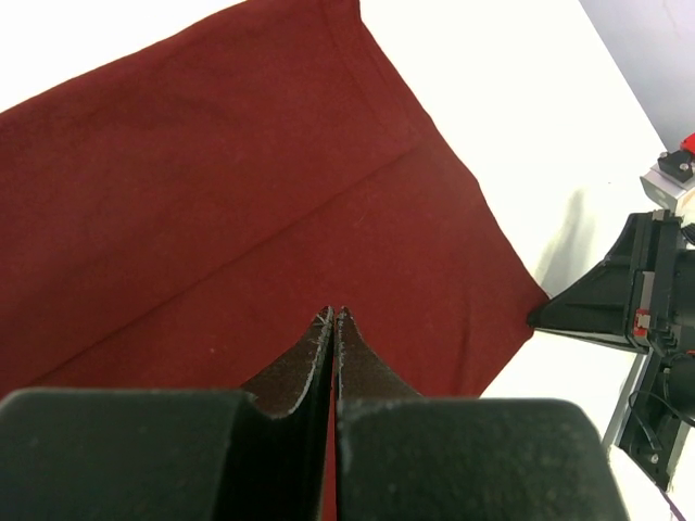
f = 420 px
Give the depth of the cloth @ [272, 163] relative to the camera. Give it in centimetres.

26.9

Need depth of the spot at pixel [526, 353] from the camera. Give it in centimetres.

37.9

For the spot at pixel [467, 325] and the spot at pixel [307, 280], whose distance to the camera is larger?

spot at pixel [467, 325]

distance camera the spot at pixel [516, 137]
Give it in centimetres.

38.8

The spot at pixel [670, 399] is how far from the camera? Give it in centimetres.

43.6

